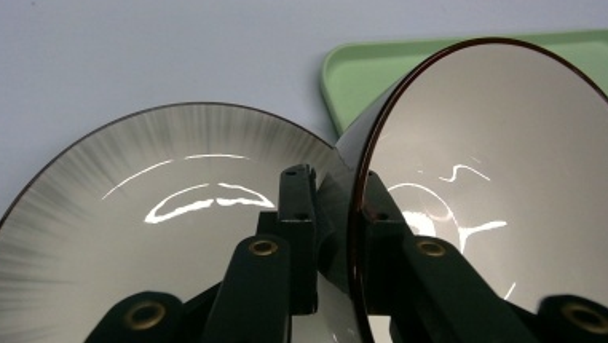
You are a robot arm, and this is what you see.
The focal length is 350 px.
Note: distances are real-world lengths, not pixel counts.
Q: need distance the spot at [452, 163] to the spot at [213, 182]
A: Around 6 inches.
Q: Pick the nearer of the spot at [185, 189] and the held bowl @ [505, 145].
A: The held bowl @ [505, 145].
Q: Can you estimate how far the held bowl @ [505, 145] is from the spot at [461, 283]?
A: Around 6 inches.
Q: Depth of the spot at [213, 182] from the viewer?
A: Around 10 inches.
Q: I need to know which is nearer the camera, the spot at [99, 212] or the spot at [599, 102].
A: The spot at [599, 102].
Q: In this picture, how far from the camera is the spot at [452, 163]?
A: Around 7 inches.
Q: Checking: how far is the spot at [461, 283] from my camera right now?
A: Around 3 inches.
